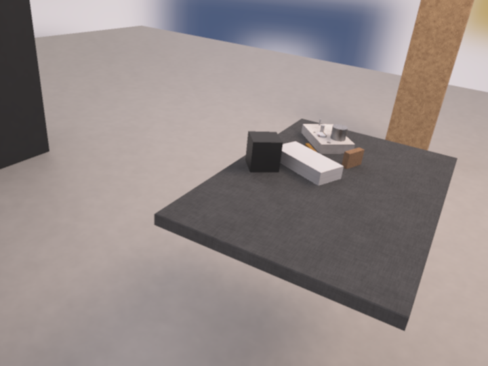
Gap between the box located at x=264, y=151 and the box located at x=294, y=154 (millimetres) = 7 mm
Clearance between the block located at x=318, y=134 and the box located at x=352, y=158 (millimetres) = 57 mm
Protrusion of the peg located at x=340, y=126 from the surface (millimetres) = 36 mm
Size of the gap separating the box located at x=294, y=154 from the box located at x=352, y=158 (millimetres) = 57 mm
